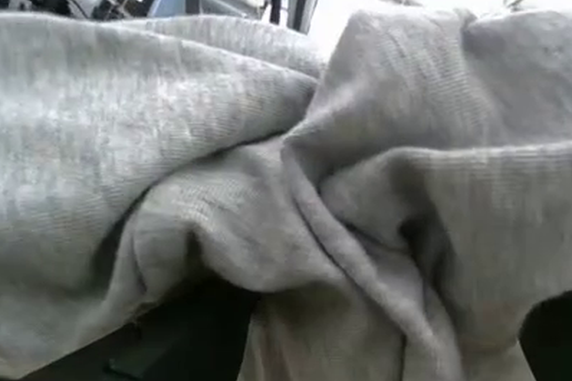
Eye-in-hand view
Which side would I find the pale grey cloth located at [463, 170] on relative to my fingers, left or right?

I'd say right.

